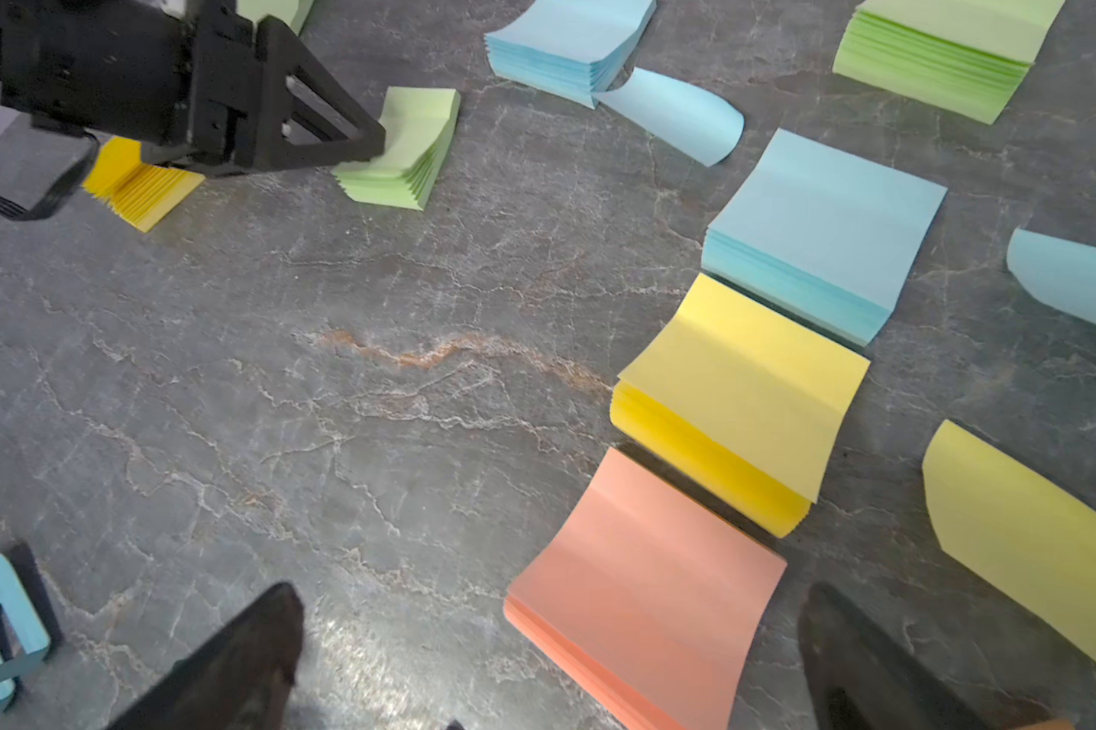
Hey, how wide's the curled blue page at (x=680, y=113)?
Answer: Something like 32 mm.
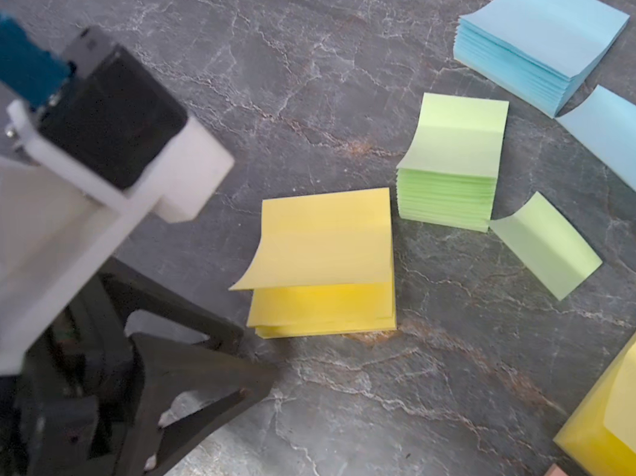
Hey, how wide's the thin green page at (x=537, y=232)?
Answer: Something like 33 mm.
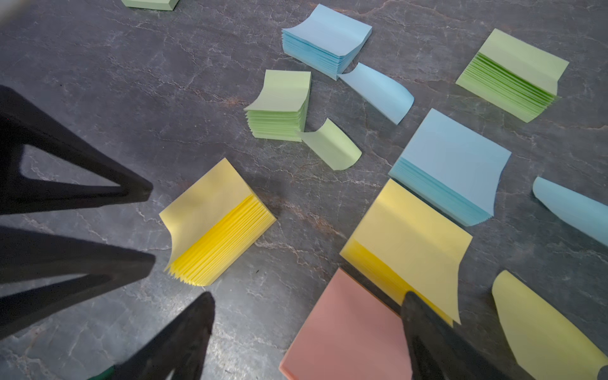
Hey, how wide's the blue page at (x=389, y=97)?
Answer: Something like 33 mm.
